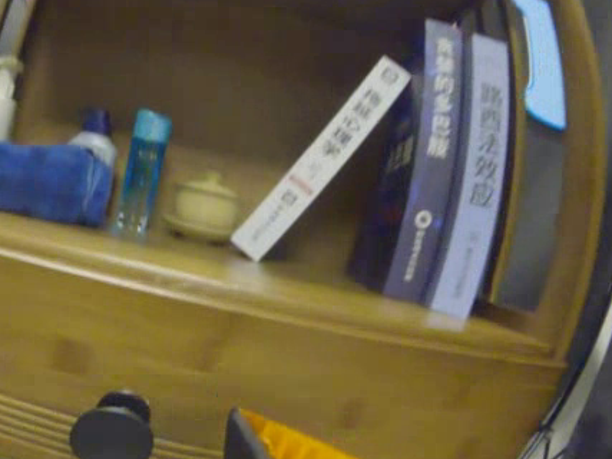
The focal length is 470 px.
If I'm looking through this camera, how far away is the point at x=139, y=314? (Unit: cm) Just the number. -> 21.9
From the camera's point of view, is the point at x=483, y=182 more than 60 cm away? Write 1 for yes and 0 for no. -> 0
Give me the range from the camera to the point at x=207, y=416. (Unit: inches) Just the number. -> 9.0
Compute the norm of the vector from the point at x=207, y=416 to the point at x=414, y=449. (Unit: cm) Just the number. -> 14.3
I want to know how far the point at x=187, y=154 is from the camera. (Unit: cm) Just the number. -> 55.6
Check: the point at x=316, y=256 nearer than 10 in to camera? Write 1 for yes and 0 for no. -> 0
